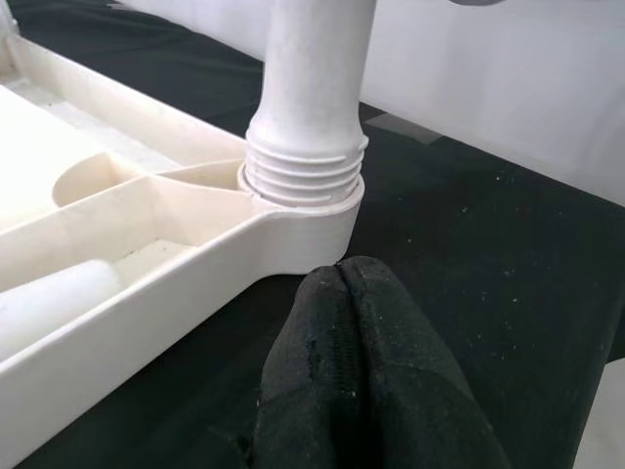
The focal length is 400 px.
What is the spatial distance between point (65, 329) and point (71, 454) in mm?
47

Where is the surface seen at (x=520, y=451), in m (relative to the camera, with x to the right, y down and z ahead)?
(0.077, 0.082, 0.149)

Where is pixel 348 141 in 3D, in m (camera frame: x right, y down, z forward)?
(0.014, -0.040, 0.173)

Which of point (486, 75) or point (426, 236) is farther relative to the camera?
point (486, 75)

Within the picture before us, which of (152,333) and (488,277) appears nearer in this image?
(152,333)

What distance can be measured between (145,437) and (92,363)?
1.29 inches

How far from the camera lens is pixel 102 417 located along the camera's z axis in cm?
13.7

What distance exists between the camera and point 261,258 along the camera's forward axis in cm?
18.4

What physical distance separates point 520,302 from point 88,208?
0.722ft

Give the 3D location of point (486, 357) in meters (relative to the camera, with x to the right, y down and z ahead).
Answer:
(0.079, 0.057, 0.183)

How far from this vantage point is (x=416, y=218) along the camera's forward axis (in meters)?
0.265

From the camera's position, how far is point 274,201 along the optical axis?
0.586ft

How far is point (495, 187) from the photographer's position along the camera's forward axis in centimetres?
31.1

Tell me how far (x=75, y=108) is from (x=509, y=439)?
38.9 cm

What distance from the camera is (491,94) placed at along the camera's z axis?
0.366 metres

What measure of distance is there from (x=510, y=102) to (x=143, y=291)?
35.7 centimetres

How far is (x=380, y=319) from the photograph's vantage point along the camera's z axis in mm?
68

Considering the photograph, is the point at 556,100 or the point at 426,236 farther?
the point at 556,100

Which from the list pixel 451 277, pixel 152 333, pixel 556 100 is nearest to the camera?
pixel 152 333

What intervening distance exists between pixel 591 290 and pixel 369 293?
21.5 cm

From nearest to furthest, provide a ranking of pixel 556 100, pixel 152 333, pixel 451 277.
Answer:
pixel 152 333
pixel 451 277
pixel 556 100

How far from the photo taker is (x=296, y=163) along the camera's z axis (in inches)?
6.64

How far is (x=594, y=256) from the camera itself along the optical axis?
255mm
